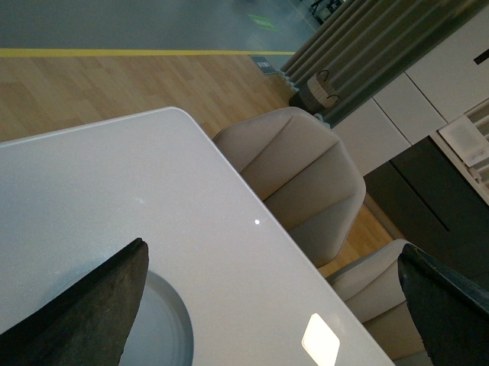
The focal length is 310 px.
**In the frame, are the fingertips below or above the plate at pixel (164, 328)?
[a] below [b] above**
[b]

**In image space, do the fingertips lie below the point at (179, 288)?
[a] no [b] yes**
[a]

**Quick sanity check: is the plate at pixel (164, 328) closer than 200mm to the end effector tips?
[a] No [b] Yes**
[a]

